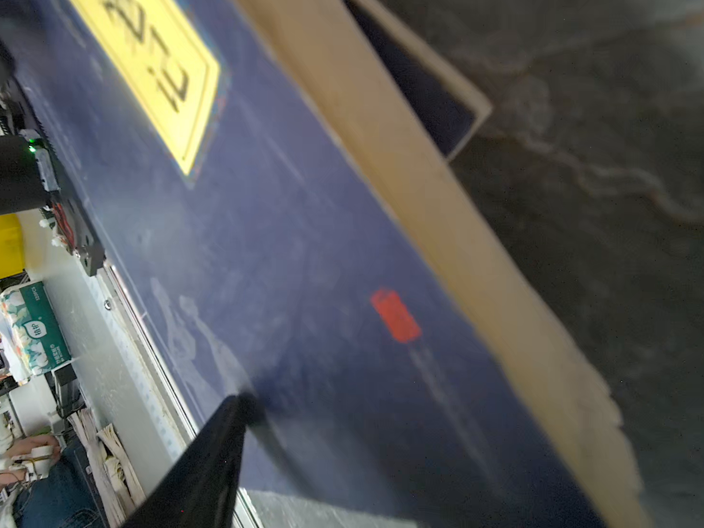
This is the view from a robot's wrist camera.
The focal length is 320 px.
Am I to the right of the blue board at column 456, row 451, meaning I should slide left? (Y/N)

N

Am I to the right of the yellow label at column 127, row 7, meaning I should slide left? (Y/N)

Y

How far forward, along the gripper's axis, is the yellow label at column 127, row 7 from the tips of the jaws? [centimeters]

0.5 centimeters

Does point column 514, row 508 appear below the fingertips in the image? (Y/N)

Y

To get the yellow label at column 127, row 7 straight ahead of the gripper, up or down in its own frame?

up

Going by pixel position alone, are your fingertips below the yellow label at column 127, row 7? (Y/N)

Y

